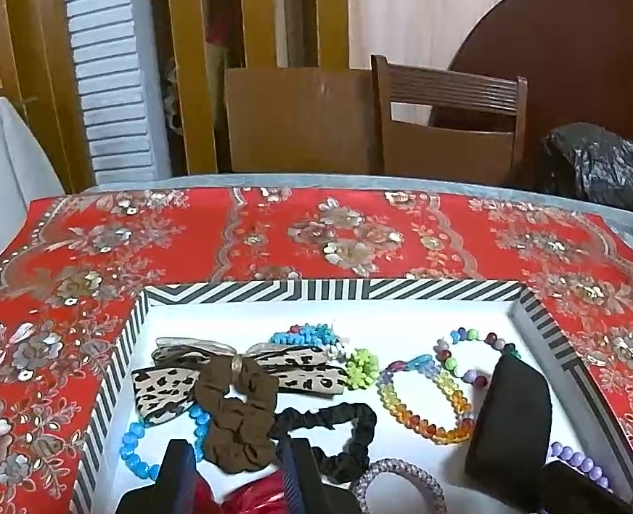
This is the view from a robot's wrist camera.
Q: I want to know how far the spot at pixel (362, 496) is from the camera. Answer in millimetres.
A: Depth: 218 mm.
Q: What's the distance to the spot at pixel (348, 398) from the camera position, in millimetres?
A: Roughly 291 mm from the viewpoint.
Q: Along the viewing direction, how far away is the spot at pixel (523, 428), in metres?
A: I'd estimate 0.238 m.
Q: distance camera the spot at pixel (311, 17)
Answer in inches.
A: Maybe 39.1 in.
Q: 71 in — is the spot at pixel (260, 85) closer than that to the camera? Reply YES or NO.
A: YES
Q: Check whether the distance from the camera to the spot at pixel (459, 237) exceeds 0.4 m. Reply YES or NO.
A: YES
